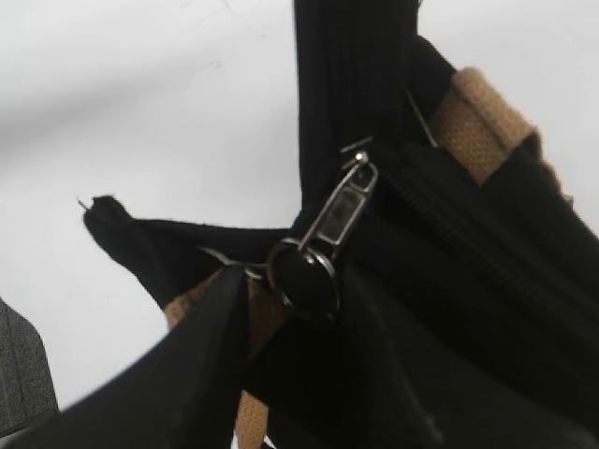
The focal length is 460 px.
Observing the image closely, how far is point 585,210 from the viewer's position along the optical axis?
0.309 meters

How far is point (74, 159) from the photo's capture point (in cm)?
40.7

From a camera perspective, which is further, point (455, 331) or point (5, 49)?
point (5, 49)

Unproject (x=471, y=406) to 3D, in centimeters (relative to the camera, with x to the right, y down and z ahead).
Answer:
(2.3, 2.7, 6.3)

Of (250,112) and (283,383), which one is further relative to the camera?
(250,112)

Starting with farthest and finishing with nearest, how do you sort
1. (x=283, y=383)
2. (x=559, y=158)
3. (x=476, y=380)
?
(x=559, y=158), (x=283, y=383), (x=476, y=380)

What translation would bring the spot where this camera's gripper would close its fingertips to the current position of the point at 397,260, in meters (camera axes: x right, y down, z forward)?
(0.026, -0.011, 0.000)

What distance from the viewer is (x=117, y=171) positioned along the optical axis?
1.293 ft

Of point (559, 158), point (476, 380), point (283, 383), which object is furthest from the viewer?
point (559, 158)

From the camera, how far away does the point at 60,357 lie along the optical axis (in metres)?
0.332

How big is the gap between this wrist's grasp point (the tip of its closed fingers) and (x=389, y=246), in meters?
0.029

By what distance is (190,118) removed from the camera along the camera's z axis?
401mm

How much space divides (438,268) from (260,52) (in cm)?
33.7

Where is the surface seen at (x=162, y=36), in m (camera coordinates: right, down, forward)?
(-0.133, -0.163, 0.443)

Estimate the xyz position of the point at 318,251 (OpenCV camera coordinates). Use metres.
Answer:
(0.004, 0.010, 0.110)

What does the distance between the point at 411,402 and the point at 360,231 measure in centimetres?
5.7

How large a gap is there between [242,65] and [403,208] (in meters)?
0.321

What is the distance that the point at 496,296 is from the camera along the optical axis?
122mm

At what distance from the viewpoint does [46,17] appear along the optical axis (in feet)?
1.592

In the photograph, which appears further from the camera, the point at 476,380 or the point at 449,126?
the point at 449,126

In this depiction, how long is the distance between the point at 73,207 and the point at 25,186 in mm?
54

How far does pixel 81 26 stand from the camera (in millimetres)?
469

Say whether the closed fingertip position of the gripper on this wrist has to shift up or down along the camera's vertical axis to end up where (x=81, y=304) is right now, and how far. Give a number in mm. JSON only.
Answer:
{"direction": "down", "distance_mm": 47}

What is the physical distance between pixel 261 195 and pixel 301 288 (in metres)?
0.251

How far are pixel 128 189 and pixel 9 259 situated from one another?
0.108 meters

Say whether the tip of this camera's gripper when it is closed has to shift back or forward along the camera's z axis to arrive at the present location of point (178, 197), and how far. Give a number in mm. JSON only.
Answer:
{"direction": "forward", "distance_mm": 252}

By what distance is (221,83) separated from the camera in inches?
16.07
